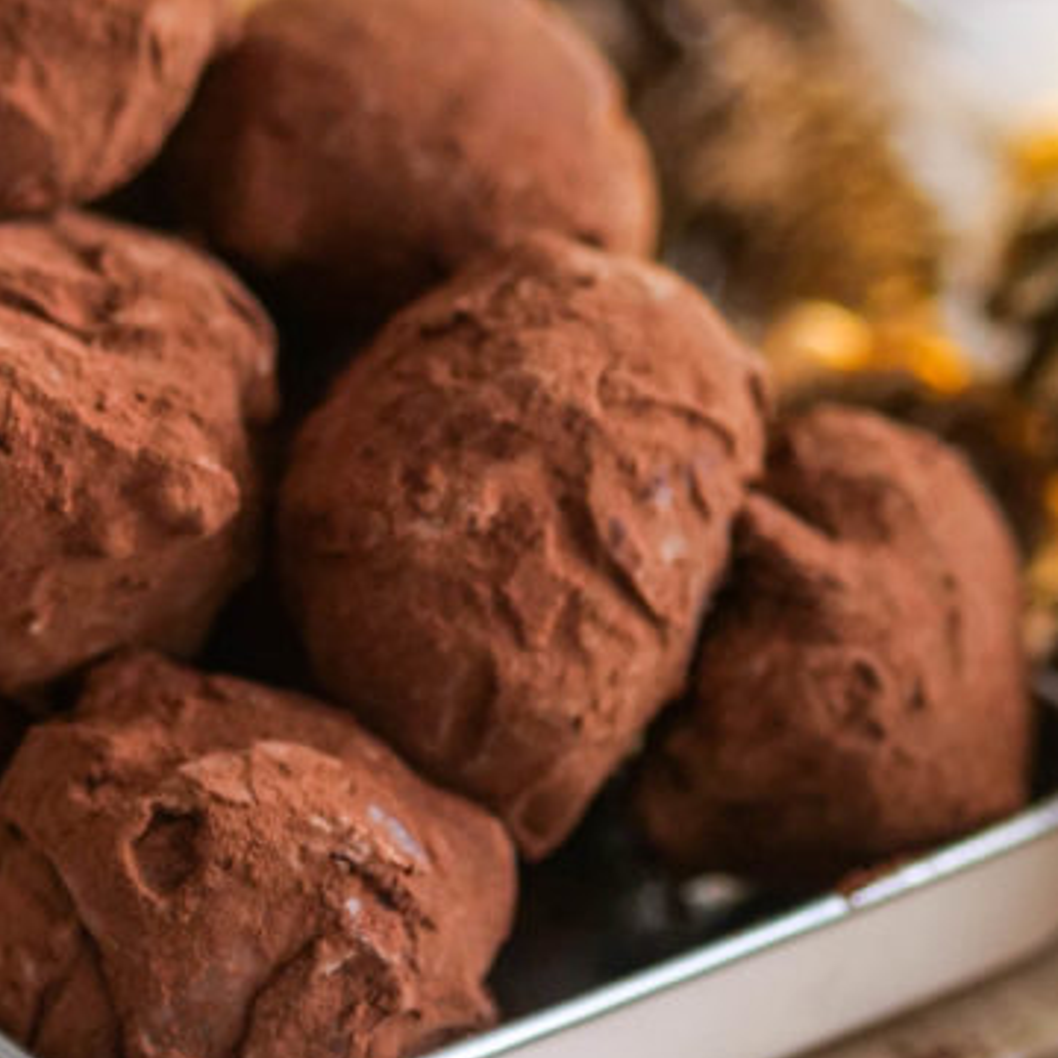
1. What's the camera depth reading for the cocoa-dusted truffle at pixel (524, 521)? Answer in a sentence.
The estimated depth of the cocoa-dusted truffle at pixel (524, 521) from the camera is 31.4 cm.
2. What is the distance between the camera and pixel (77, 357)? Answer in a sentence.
The distance from the camera to pixel (77, 357) comes out to 31.6 cm.
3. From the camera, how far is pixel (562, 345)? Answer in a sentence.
The camera depth at pixel (562, 345) is 31.9 cm.
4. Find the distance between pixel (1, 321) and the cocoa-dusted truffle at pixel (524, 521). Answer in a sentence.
Pixel (1, 321) and the cocoa-dusted truffle at pixel (524, 521) are 3.6 cm apart.
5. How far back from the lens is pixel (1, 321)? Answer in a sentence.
Relative to the camera, pixel (1, 321) sits at a depth of 31.6 cm.
